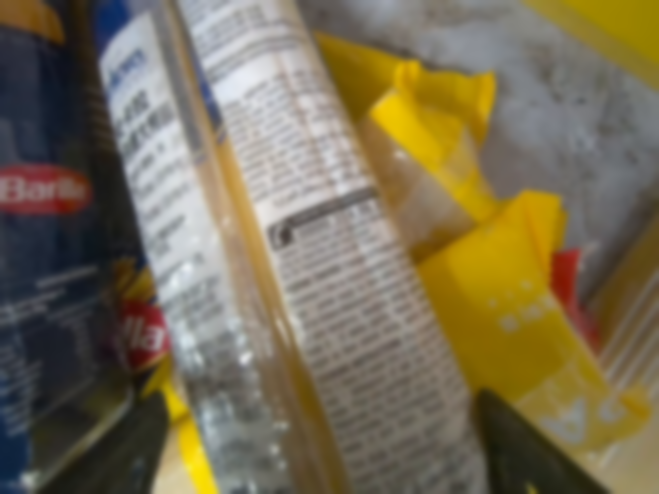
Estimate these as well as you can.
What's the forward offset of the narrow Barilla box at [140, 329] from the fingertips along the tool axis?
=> Looks like 5.3 centimeters.
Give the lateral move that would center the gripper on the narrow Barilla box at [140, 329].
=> 8.6 centimeters to the left, roughly.
